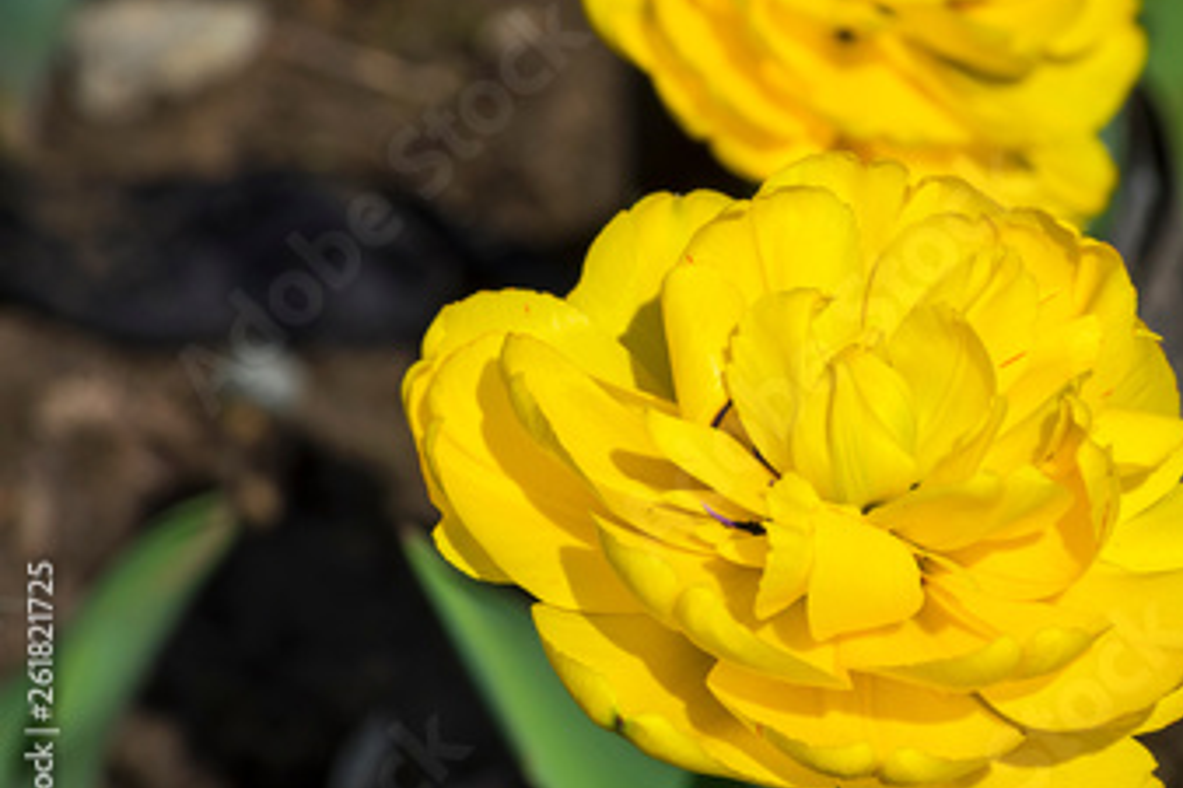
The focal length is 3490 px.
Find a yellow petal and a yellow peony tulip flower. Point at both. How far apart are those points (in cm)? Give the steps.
Yellow petal: at (869, 726), depth ≈ 37.3 cm
Yellow peony tulip flower: at (859, 506), depth ≈ 37.2 cm
Difference in the image plane ≈ 2.4 cm
Depth difference = 37.3 - 37.2 = 0.1 cm
Straight-line distance = sqrt(difference in the image plane^2 + depth difference^2) = sqrt(2.4^2 + 0.1^2) = 2.4 cm
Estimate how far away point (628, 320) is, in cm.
39.3
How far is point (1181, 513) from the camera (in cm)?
38.6
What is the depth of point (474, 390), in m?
0.38
